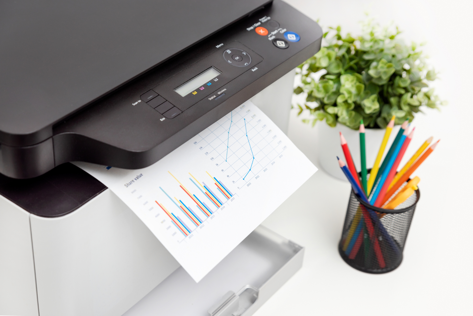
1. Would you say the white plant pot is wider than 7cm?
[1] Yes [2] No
1
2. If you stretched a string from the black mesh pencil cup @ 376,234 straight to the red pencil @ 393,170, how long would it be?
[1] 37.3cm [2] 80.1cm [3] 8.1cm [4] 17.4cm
3
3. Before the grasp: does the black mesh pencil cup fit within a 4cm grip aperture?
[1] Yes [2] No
2
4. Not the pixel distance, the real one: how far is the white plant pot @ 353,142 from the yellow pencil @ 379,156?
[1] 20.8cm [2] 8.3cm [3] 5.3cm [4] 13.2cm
4
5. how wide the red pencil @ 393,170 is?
0.6cm
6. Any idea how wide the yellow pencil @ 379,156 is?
0.7cm
